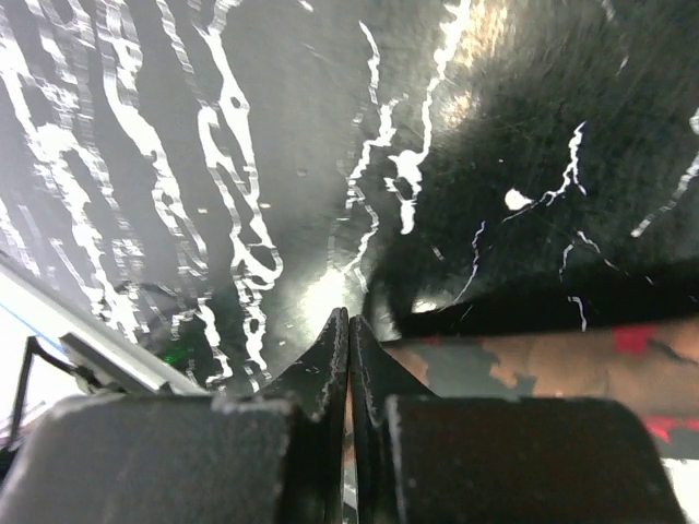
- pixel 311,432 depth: 42 millimetres
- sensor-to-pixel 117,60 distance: 167 millimetres
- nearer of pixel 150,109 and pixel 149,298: pixel 150,109
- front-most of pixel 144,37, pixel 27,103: pixel 144,37
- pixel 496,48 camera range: 96 millimetres
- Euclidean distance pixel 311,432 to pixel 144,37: 165 millimetres
